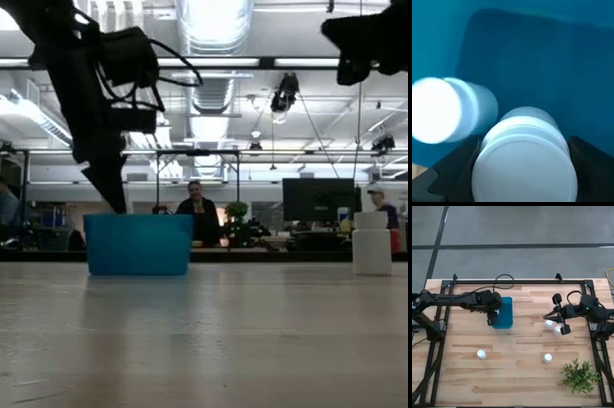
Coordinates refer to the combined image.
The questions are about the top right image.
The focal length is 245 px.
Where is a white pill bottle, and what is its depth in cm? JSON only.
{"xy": [521, 173], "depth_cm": 7.8}
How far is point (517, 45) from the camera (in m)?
0.191
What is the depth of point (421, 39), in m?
0.153
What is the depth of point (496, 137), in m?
0.083
